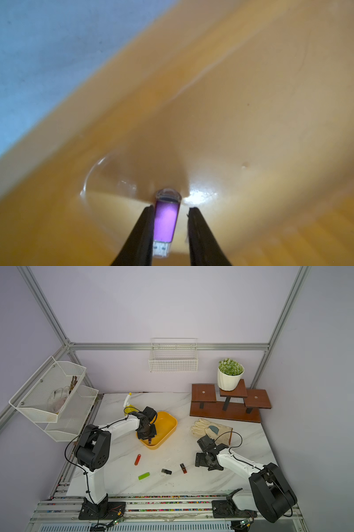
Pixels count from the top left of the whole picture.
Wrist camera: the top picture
**Question:** Forward gap along the gripper's pointing direction between gripper tips and the shallow yellow plastic storage box at (263,115)? In cm, please. No need to be exact.
**Answer:** 3 cm

**Question:** Does the hand's line of travel pass the shallow yellow plastic storage box at (263,115) at a distance of 4 cm or less?
**Answer:** no

